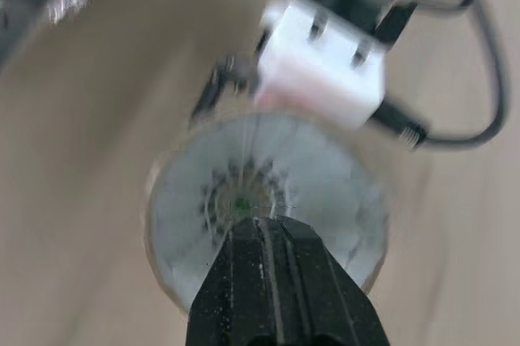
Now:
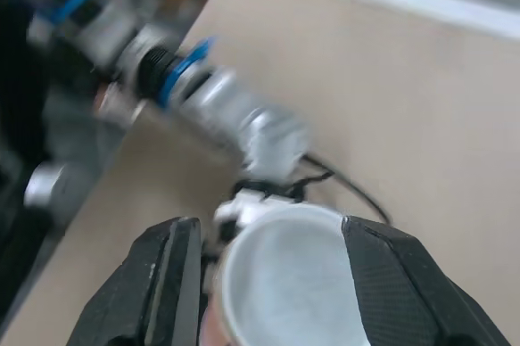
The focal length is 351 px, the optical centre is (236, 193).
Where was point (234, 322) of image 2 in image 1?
moved
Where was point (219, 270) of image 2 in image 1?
moved
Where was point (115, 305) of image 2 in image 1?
on the gripper
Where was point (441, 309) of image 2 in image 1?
on the gripper
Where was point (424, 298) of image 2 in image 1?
on the gripper
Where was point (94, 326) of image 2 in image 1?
on the gripper
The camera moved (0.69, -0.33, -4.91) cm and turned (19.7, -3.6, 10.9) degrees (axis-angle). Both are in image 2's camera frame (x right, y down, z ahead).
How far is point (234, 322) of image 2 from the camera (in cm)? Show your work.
Match in image 1: it moved, so can't triangulate
Estimated depth ~ 12.4 cm
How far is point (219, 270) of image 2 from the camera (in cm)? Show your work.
Match in image 1: it moved, so can't triangulate
Estimated depth ~ 13.5 cm
